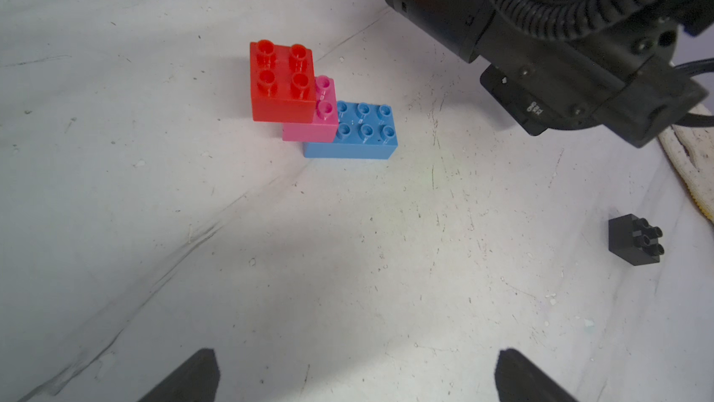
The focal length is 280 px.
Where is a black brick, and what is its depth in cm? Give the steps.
Location: (635, 240)
Opposite edges: (635, 215), (636, 265)
Size in the image = √((636 - 635)² + (265 - 215)²) = 50 px
Physical size ≈ 4.2 cm
Distance from the camera = focal length · physical size / size in the image = 280 · 4.2 / 50 = 23.5 cm
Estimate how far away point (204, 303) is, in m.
0.153
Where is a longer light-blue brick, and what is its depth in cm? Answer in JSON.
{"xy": [356, 134], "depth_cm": 19.3}
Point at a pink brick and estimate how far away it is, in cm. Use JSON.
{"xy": [312, 125], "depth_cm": 16.3}
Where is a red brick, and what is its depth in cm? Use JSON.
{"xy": [282, 82], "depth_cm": 14.3}
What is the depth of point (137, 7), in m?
0.194
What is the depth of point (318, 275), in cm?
17.5
